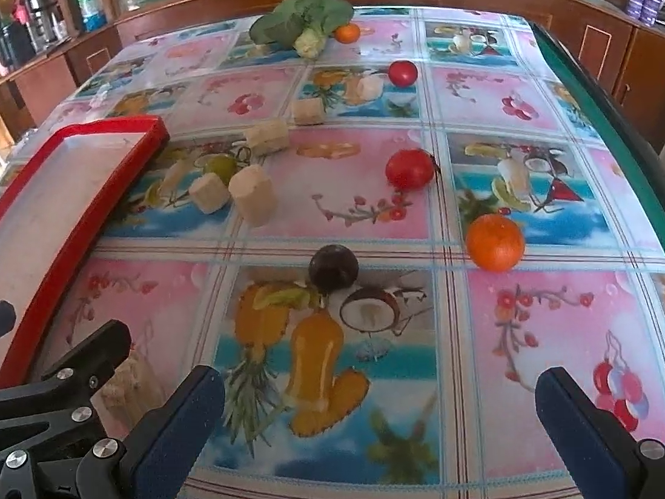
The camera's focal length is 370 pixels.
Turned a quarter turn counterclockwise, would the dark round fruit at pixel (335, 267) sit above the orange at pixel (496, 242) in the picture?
no
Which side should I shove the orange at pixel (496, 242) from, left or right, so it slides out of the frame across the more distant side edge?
right
